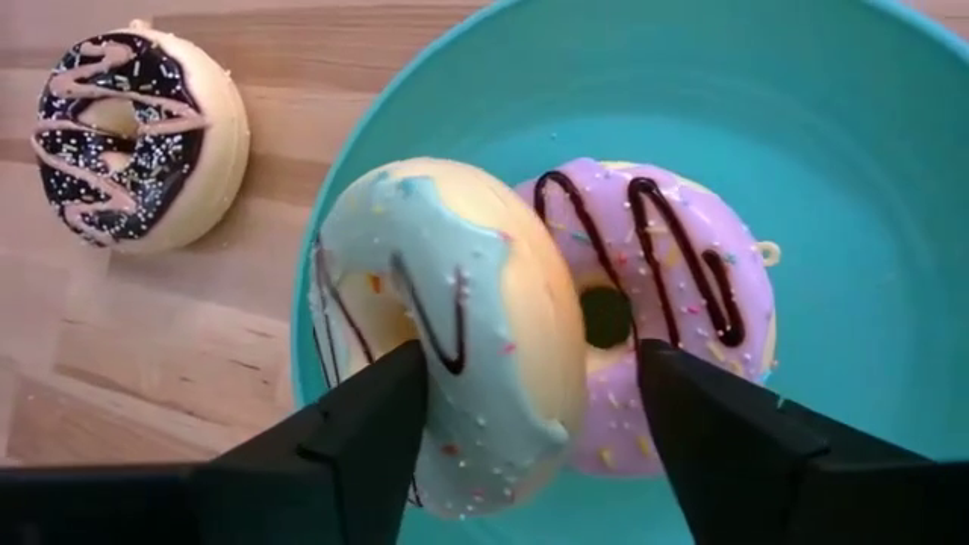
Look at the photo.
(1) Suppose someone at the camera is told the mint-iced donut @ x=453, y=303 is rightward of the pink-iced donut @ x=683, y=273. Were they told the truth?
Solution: No.
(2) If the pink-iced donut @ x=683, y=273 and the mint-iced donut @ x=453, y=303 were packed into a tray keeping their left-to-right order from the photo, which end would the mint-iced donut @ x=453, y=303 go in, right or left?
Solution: Left.
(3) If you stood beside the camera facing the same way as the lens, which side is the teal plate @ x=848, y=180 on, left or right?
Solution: Right.
